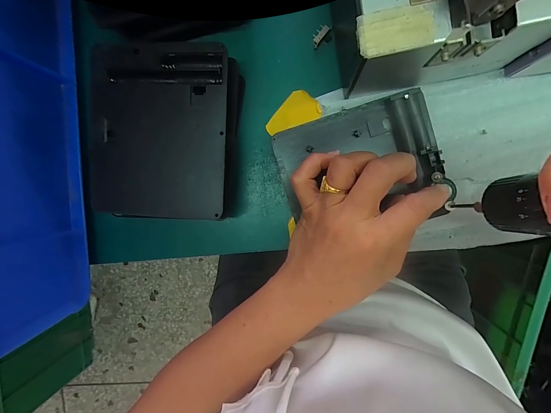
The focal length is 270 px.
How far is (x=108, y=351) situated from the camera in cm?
111.8

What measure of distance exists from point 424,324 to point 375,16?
30.6 centimetres

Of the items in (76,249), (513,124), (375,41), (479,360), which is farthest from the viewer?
(479,360)

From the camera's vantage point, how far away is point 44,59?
0.736 feet

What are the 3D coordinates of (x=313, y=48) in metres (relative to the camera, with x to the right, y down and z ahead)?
(0.033, -0.139, 0.239)

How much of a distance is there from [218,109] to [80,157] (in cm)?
14.9

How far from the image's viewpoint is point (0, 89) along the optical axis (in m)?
0.201

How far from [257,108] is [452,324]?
0.321 metres

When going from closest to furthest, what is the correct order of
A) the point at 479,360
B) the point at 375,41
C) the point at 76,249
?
1. the point at 375,41
2. the point at 76,249
3. the point at 479,360

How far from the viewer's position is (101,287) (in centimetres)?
106.8

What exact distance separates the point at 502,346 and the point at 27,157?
755 millimetres

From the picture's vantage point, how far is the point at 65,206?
0.248m

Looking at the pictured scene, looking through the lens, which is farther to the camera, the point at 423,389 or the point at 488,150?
the point at 488,150

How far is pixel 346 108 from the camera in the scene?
23.5cm

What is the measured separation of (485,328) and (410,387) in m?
0.504

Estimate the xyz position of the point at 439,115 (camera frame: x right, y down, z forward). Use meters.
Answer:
(0.139, -0.078, 0.231)

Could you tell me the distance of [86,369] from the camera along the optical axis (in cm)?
111.4

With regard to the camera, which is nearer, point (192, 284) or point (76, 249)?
point (76, 249)

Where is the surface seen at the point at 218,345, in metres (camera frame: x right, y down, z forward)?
(-0.050, 0.121, 0.238)

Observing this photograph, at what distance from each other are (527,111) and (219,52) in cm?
25.3

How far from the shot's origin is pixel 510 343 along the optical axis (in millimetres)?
501

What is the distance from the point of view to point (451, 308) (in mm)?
372
